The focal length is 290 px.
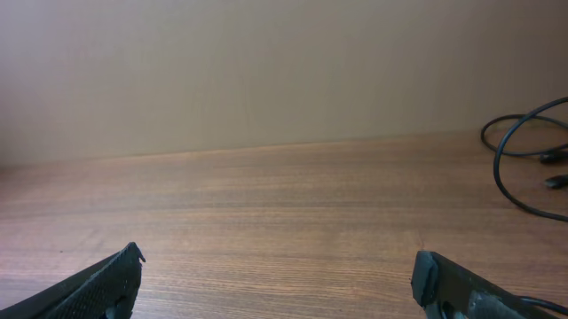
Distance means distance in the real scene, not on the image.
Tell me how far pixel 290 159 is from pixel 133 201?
30.4 centimetres

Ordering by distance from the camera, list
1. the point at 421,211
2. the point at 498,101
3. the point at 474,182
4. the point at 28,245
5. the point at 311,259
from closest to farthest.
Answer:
1. the point at 311,259
2. the point at 421,211
3. the point at 474,182
4. the point at 28,245
5. the point at 498,101

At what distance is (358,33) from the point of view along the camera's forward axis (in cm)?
52.0

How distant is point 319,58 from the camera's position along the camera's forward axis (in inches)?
21.74

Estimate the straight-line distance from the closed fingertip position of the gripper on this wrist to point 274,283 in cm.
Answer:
24.1

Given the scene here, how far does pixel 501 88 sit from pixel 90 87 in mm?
866

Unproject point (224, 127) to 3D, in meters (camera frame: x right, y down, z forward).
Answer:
(-0.128, -0.073, 0.659)

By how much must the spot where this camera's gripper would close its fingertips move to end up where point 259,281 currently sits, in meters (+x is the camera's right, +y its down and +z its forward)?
(-0.024, 0.101, 0.224)

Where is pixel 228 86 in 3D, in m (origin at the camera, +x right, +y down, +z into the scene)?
(-0.112, -0.155, 0.612)

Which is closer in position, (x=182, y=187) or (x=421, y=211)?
(x=421, y=211)

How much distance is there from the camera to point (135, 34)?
595mm

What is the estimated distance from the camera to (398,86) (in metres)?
0.550

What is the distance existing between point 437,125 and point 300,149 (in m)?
0.279

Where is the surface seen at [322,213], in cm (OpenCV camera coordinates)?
(5.9, 7.7, 40.8)

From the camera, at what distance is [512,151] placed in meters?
0.466

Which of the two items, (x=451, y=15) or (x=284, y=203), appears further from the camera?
(x=451, y=15)

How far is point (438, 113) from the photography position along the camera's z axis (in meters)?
0.559

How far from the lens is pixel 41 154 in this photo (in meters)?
0.803

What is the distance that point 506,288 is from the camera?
0.264m

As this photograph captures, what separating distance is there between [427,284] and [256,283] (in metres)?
0.259

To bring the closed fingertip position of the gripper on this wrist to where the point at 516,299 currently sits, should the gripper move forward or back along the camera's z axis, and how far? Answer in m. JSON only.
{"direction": "back", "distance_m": 0.032}

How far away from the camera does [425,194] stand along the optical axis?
1.333 feet

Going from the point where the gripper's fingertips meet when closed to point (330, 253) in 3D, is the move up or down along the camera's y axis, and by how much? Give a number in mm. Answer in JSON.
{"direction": "down", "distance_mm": 77}

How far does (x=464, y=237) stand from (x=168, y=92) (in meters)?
0.611

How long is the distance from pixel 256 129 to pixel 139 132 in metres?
0.299

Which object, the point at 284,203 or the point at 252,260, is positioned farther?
the point at 284,203

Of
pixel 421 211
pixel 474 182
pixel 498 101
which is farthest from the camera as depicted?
pixel 498 101
